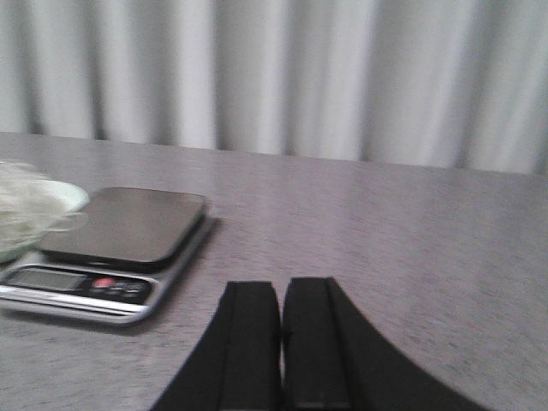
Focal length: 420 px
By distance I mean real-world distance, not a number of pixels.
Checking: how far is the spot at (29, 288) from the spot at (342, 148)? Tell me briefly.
Looks like 53.1cm.

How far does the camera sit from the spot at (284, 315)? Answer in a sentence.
I'd estimate 9.5cm.

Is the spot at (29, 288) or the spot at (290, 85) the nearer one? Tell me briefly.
Going with the spot at (29, 288).

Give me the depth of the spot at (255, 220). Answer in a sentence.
Its depth is about 53.5cm.

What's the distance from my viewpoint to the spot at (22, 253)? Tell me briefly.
Depth: 44.2cm.

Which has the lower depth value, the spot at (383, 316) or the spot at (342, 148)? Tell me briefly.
The spot at (383, 316).

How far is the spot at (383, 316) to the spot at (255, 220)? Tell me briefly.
Best guess: 21.0cm.

